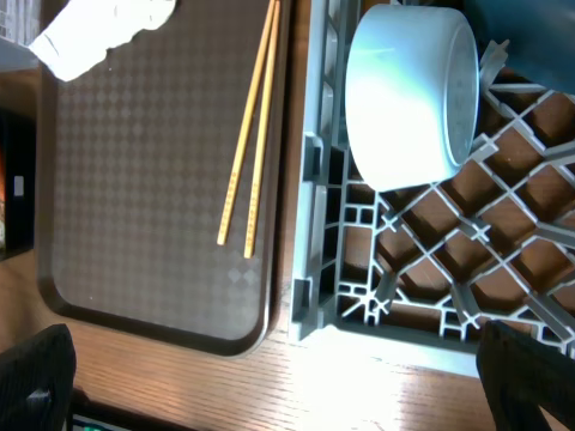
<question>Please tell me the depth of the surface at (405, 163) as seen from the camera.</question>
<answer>8.6 in</answer>
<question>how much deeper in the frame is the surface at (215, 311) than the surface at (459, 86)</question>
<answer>7.2 in</answer>
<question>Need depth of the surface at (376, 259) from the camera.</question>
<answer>13.2 in</answer>
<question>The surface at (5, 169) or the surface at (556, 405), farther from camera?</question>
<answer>the surface at (5, 169)</answer>
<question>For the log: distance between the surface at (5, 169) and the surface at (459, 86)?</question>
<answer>18.5 in</answer>
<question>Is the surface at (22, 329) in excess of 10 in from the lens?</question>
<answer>yes</answer>
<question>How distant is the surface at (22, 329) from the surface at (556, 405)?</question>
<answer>23.3 in</answer>
